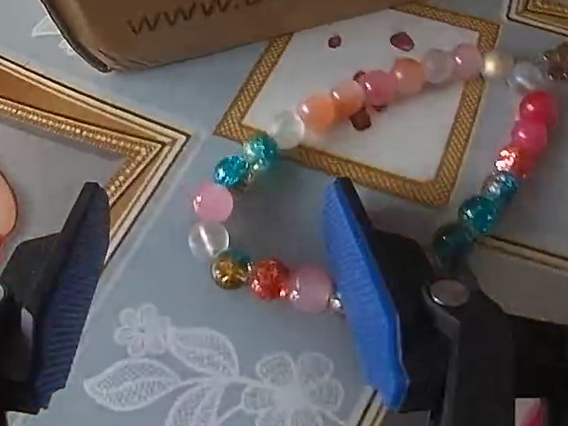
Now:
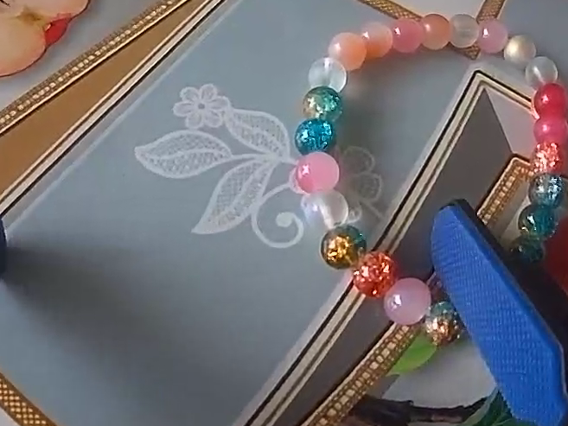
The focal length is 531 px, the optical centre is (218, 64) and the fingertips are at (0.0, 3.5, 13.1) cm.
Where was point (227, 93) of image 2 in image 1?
[167, 312]
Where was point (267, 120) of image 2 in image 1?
[211, 337]
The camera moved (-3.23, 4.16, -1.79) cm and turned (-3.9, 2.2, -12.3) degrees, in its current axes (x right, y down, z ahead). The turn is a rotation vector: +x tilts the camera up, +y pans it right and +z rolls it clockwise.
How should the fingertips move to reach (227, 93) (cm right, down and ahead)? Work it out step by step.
Match in image 1: (167, 312)
Lens distortion: too large to triangulate
Estimated depth ≈ 14.3 cm
Right of the camera = (x - centre x) × depth / focal length = (227 - 218) × 14.3 / 531 = 0.2 cm
Down from the camera = (y - centre y) × depth / focal length = (93 - 64) × 14.3 / 531 = 0.8 cm
From the fingertips = (right, down, depth) - fingertips = (0.2, 0.8, 14.3) - (0.0, 3.5, 13.1) = (0.2, -2.7, 1.2) cm
Between the fingers? no
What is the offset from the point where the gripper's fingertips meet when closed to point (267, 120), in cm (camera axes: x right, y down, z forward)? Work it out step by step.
Match in image 1: (211, 337)
Lens distortion: too large to triangulate
Estimated depth ≈ 13.8 cm
Right of the camera = (x - centre x) × depth / focal length = (267 - 218) × 13.8 / 531 = 1.3 cm
Down from the camera = (y - centre y) × depth / focal length = (120 - 64) × 13.8 / 531 = 1.5 cm
From the fingertips = (right, down, depth) - fingertips = (1.3, 1.5, 13.8) - (0.0, 3.5, 13.1) = (1.3, -2.0, 0.7) cm
Between the fingers? maybe
